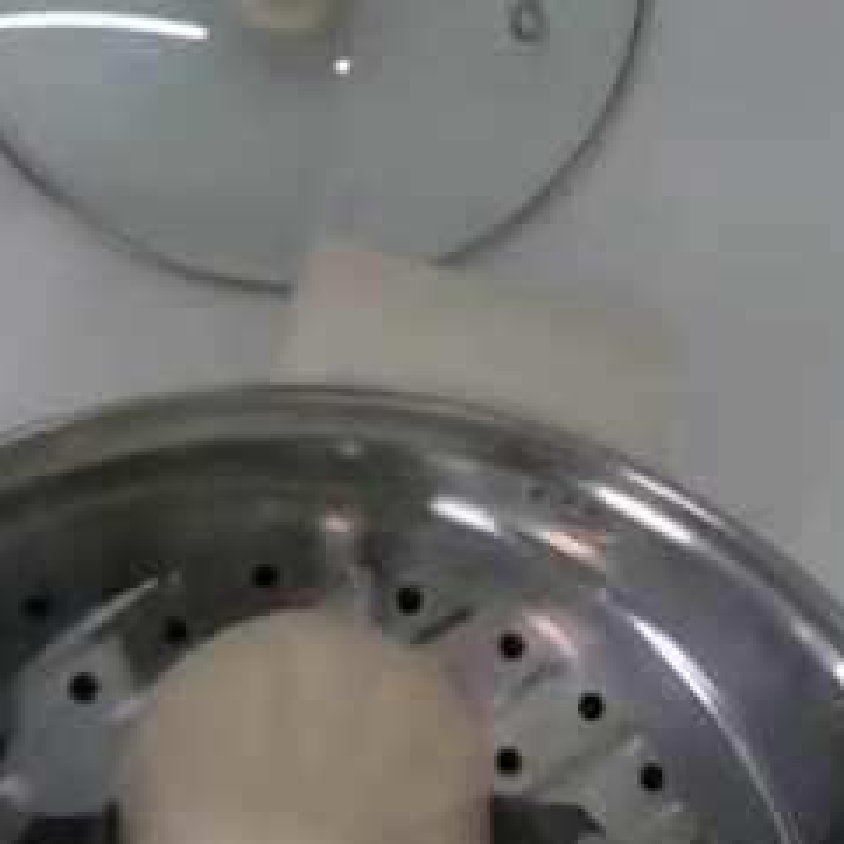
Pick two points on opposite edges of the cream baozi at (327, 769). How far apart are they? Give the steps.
Actual span ≈ 7.6 cm
Opposite edges: (118, 773), (493, 766)
Apparent span = √((493 − 118)² + (773 − 766)²) = 375 px
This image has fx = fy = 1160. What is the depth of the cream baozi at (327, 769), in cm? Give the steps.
Distance = focal length × actual span / apparent span = 1160 × 7.6 / 375 = 23.5 cm
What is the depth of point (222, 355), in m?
0.429
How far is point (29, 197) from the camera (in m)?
0.426
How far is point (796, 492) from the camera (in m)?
0.452
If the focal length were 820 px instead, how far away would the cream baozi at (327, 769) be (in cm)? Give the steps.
Distance = focal length × actual span / apparent span = 820 × 7.6 / 375 = 16.6 cm
